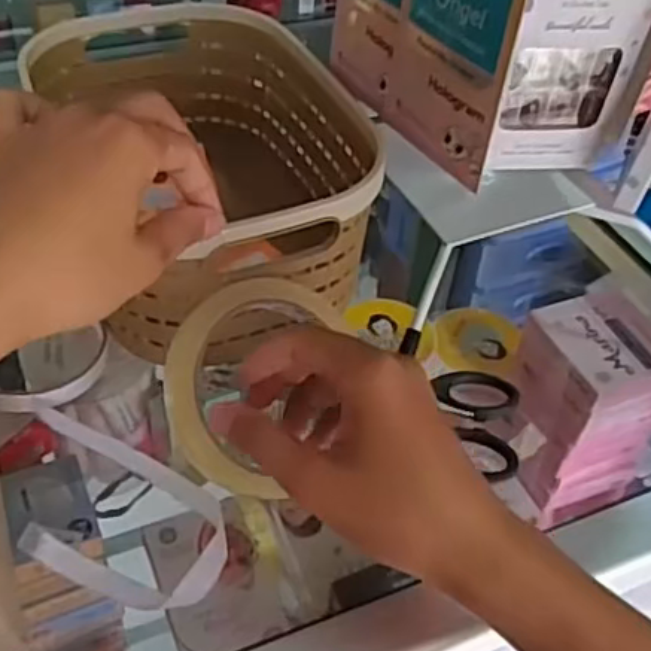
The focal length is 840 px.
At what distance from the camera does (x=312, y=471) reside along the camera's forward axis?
0.316 metres

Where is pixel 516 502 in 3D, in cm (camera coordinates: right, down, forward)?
(13.8, 12.8, 61.8)

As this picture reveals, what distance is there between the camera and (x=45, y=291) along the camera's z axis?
0.271m

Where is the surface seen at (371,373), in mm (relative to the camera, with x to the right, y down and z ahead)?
(18, 18, 323)

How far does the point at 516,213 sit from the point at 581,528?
0.193 meters

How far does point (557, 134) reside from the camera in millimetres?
425

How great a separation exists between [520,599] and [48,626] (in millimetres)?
324

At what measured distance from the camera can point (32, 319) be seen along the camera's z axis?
0.887ft

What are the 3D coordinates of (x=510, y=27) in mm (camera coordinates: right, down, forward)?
(80, -129, 358)

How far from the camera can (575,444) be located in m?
0.552

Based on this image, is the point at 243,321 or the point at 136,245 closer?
the point at 136,245

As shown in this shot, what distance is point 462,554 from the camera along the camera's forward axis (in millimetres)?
301

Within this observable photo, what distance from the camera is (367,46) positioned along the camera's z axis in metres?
0.452

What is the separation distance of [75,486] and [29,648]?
0.100 m

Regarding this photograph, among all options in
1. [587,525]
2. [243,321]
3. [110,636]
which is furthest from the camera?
[110,636]

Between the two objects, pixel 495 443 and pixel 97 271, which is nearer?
pixel 97 271

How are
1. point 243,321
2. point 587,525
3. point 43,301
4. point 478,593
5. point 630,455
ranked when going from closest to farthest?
point 43,301
point 478,593
point 587,525
point 243,321
point 630,455

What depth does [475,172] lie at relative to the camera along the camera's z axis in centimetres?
41.1

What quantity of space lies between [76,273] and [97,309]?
0.061ft

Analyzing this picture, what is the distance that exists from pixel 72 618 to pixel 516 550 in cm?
32.0

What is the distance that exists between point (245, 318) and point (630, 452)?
323mm

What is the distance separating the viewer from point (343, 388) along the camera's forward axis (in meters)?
0.325

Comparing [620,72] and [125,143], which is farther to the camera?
[620,72]
